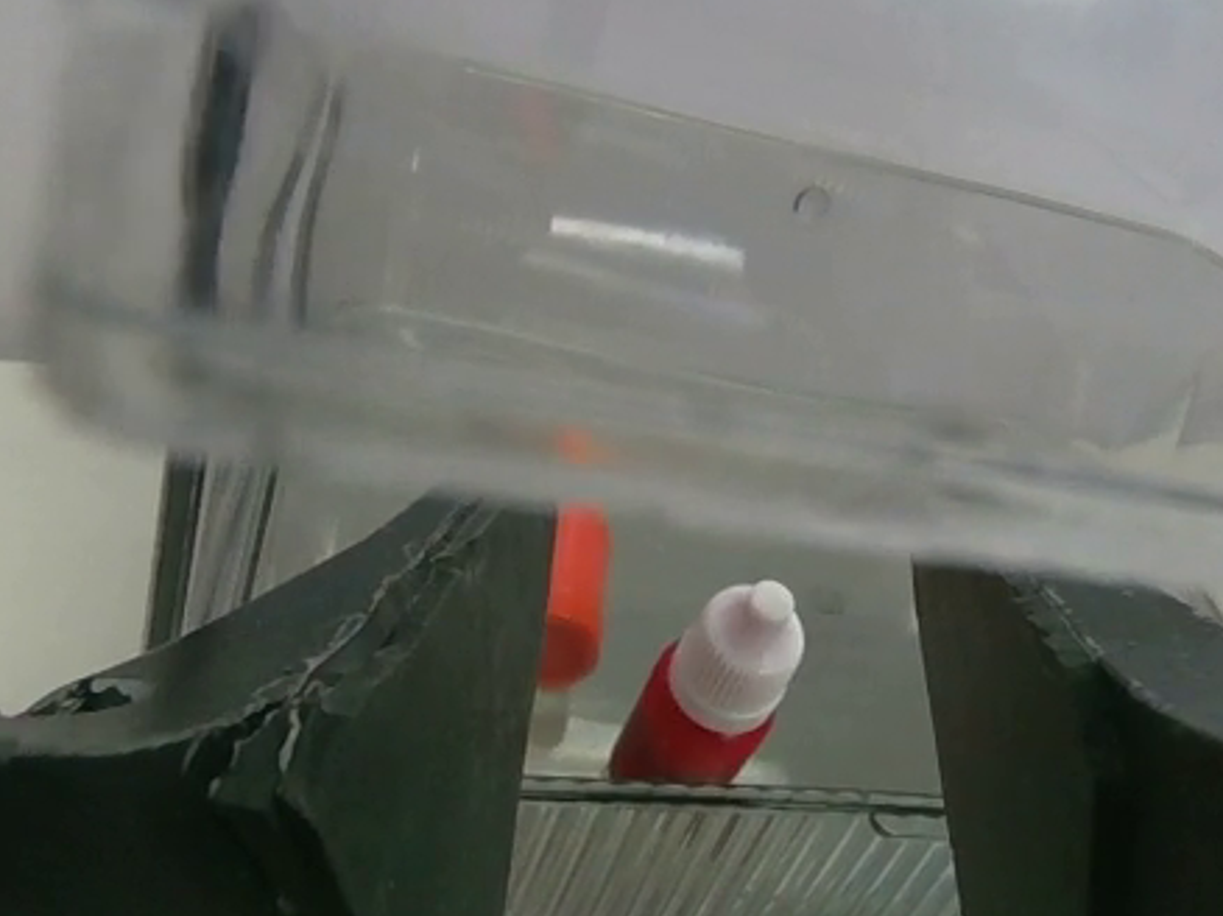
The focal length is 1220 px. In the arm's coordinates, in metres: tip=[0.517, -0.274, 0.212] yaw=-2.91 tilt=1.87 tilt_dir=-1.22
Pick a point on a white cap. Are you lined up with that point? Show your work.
White cap: at (710, 685)
Spot straight below the gripper: below the image
Error right in the image ≈ 0.000 m
Error up in the image ≈ -0.029 m (as if seen from straight overhead; perspective puts the point's pixel above the landing spot)
Image right, in the arm's axes = (cos(yaw), sin(yaw)) = (cos(-2.91), sin(-2.91)) = (-0.973, -0.230)
Image up, in the arm's axes = (-sin(yaw), cos(yaw)) = (0.230, -0.973)
Move = error right × image right + error up × image up = 0.000 × (-0.973, -0.230) + (-0.029) × (0.230, -0.973) = (-0.007, 0.028) m
New position = tip + move = (0.517, -0.274) + (-0.007, 0.028) = (0.510, -0.246) m
Length of the move = √((-0.007)² + 0.028²) = 0.029 m
Lined up (within 0.02 m)? 0.029 ≥ 0.02, so no
